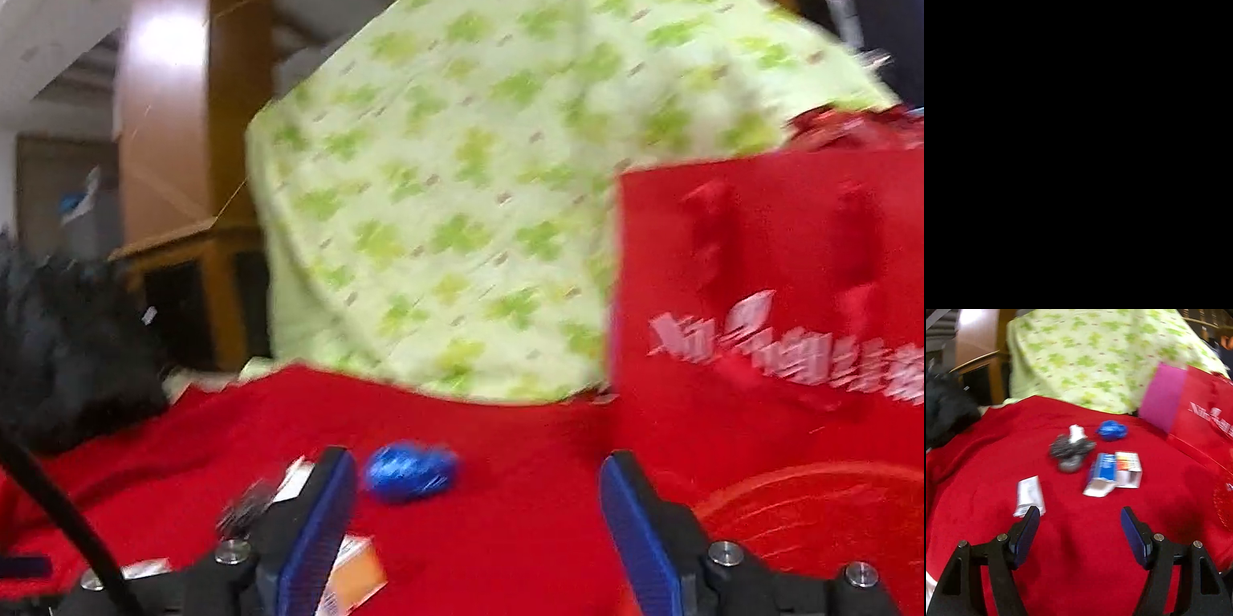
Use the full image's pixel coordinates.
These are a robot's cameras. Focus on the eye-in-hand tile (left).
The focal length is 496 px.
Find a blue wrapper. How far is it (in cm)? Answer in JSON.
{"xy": [415, 469], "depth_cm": 51.8}
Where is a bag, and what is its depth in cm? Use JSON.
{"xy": [802, 304], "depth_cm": 30.2}
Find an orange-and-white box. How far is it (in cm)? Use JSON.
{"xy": [354, 577], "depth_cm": 35.1}
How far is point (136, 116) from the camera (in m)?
1.086
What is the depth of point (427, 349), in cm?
102.0
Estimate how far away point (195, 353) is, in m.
1.157
